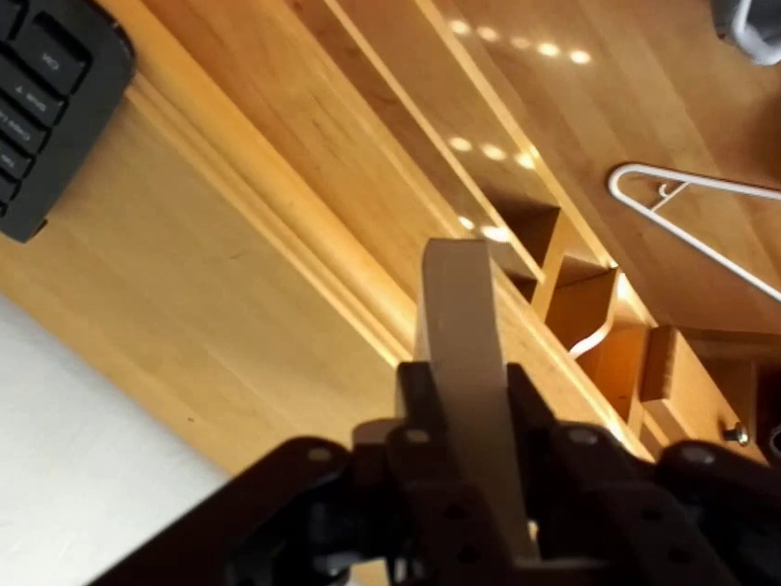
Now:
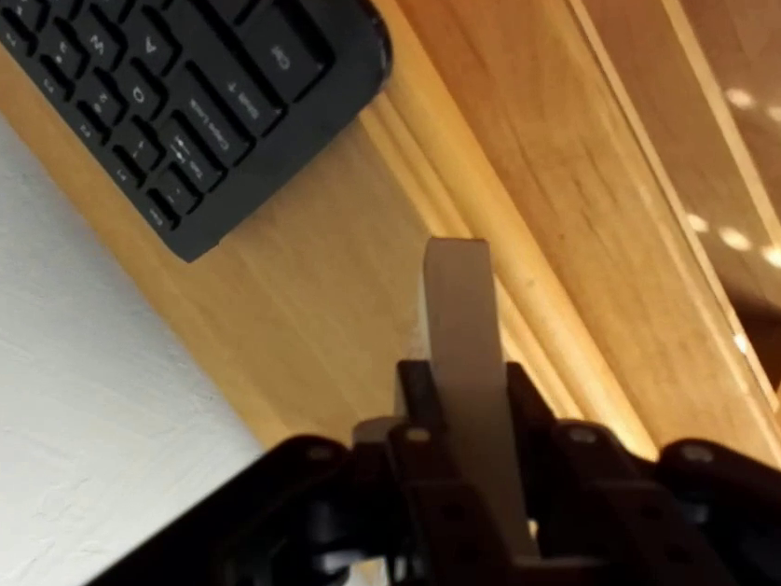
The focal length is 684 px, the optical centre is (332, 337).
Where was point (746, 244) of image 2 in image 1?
[502, 154]
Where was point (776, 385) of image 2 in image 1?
[541, 264]
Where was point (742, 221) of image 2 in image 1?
[494, 136]
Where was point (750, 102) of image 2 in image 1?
[496, 36]
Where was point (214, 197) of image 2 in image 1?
[29, 181]
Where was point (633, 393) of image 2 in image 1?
[400, 279]
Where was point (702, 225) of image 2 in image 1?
[466, 145]
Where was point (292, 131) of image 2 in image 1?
[76, 116]
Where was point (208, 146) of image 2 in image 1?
[12, 139]
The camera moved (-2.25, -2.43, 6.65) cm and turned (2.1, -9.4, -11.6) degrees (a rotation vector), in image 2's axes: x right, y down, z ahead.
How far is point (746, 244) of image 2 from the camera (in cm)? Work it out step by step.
In image 1: (502, 154)
Lens distortion: small
Corrected for the turn = (502, 154) rotated by (-2.1, 9.4, 11.6) degrees = (658, 222)
Parallax in x = 658 - 746 = -88 px
Pixels from centre = 658 - 332 = 326 px
Depth = (focal length · move right - pixels from centre · move ahead) / parallax = (684 · (-2.25) - 326 · 6.65) / (-88) = (-1539 - 2167.9) / (-88) = -3706.9 / (-88) = 42.1 cm
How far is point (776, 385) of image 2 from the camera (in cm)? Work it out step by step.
In image 1: (541, 264)
Lens distortion: small
Corrected for the turn = (541, 264) rotated by (-2.1, 9.4, 11.6) degrees = (679, 343)
Parallax in x = 679 - 776 = -97 px
Pixels from centre = 679 - 332 = 347 px
Depth = (focal length · move right - pixels from centre · move ahead) / parallax = (684 · (-2.25) - 347 · 6.65) / (-97) = (-1539 - 2307.55) / (-97) = -3846.55 / (-97) = 39.7 cm
